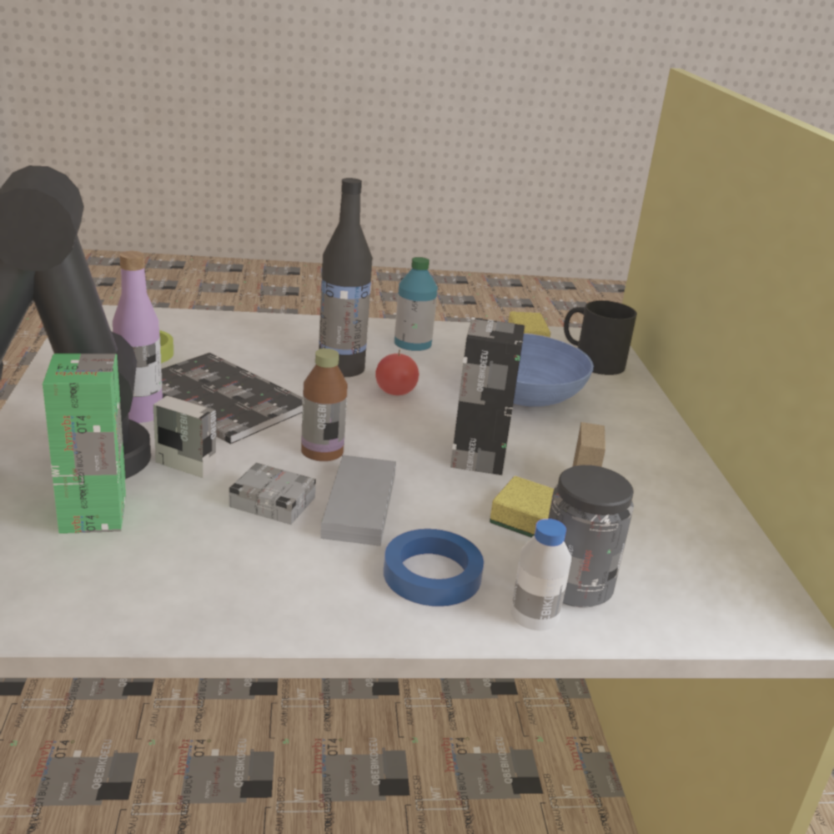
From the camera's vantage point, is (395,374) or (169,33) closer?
(395,374)

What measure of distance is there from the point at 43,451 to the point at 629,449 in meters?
0.797

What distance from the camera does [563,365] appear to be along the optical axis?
151.1 centimetres

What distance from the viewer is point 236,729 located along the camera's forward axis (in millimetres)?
1692

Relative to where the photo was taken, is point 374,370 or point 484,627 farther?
point 374,370

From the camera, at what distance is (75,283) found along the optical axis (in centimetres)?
105.2

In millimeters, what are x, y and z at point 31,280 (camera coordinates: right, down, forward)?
(-427, -151, 1036)

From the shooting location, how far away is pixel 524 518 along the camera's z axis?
1.119m

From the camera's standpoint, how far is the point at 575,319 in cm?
366.0

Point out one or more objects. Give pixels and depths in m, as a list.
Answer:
- box (486,395): 1.198 m

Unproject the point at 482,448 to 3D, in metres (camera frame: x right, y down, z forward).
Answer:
(0.086, 0.041, 1.234)

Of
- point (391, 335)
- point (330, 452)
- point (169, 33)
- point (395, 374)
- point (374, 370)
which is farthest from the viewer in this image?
point (169, 33)

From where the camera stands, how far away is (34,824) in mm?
1485

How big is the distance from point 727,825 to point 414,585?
616 millimetres

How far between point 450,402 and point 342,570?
0.453 meters

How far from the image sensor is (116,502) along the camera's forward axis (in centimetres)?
104.5

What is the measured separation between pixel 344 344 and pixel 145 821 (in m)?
0.833

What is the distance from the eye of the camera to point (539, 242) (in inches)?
157.91
